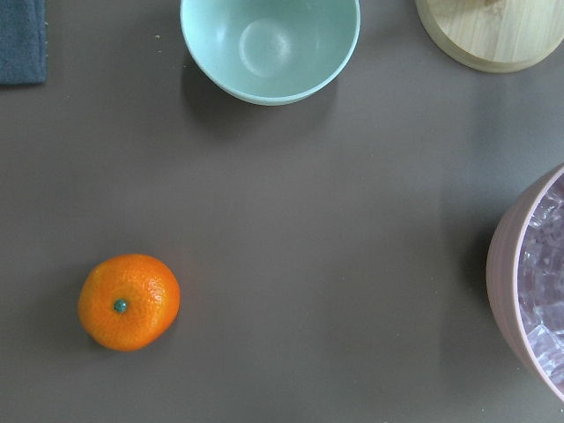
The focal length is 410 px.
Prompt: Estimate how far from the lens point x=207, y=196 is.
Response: Approx. 35.1 centimeters

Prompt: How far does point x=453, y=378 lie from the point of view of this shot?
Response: Approx. 35.0 centimeters

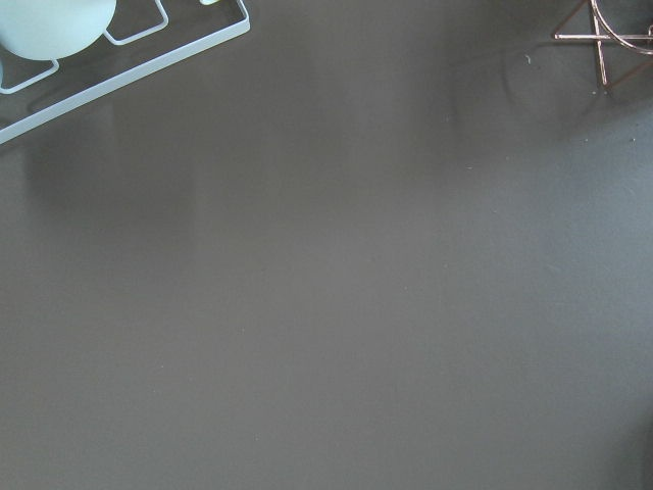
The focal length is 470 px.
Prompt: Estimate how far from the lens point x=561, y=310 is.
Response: Approx. 36.4 centimeters

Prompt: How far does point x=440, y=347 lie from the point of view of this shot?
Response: Approx. 35.5 centimeters

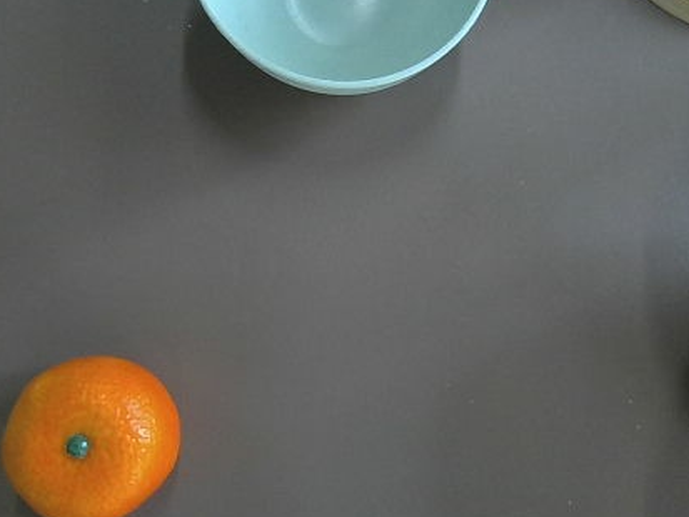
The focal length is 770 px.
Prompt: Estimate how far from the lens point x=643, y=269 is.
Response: Approx. 38.0 centimeters

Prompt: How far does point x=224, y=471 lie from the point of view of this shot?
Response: Approx. 36.3 centimeters

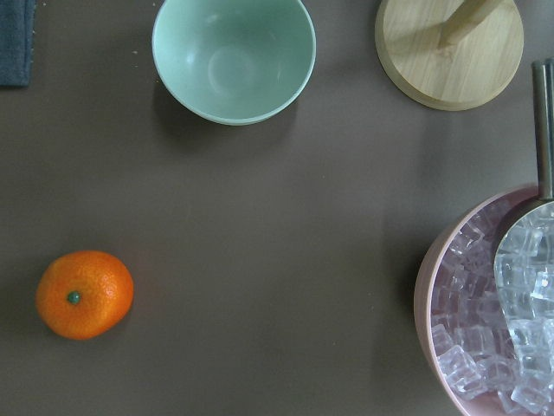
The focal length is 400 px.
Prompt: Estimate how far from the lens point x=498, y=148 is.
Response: Approx. 40.0 centimeters

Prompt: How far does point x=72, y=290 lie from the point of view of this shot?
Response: Approx. 31.1 centimeters

